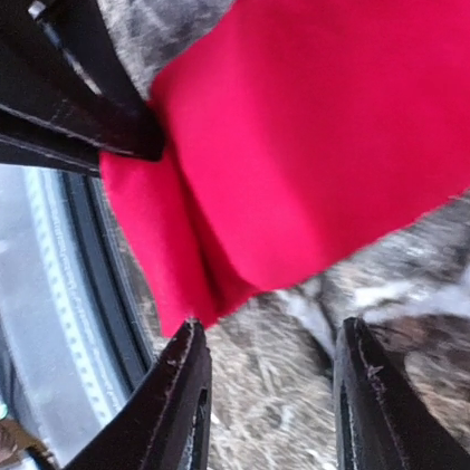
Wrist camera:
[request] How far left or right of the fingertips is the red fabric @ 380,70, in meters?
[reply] Right: 0.021 m
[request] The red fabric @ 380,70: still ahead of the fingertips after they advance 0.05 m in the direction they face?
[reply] No
